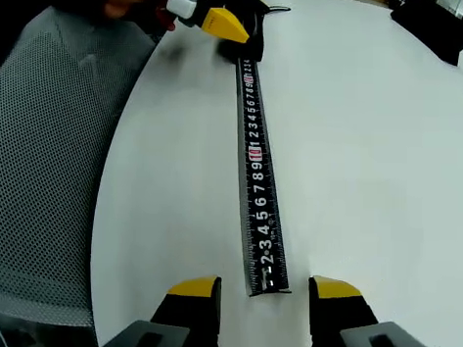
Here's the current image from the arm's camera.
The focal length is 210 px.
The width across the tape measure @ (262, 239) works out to 2.5 centimeters.
